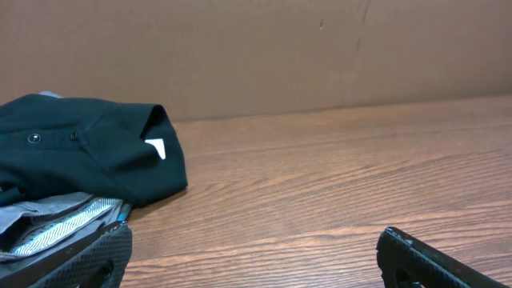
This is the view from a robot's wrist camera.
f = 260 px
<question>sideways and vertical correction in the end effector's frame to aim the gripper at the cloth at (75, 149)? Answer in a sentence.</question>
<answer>You'd move 20.9 cm left and 6.3 cm down.</answer>
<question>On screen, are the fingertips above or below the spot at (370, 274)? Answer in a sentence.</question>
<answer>The fingertips appear above the spot at (370, 274) in the frame.</answer>
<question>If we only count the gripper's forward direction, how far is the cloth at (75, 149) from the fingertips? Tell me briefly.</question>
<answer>The cloth at (75, 149): 19.3 cm.</answer>
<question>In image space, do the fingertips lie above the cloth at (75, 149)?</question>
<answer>No.</answer>
